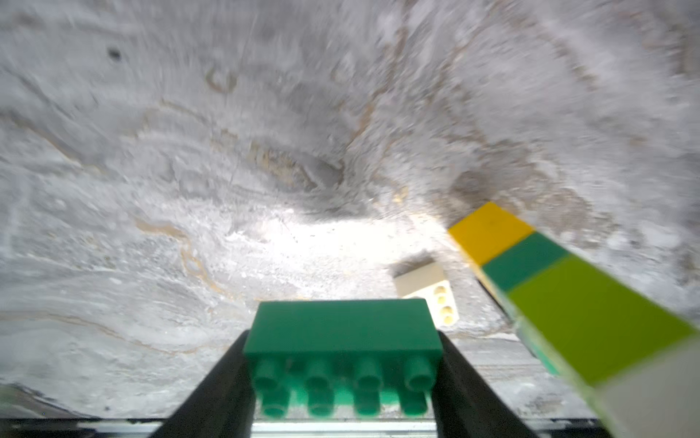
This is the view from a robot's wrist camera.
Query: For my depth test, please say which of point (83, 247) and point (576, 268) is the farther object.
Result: Point (83, 247)
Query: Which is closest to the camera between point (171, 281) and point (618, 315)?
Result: Point (618, 315)
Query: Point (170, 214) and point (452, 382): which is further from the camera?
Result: Point (170, 214)
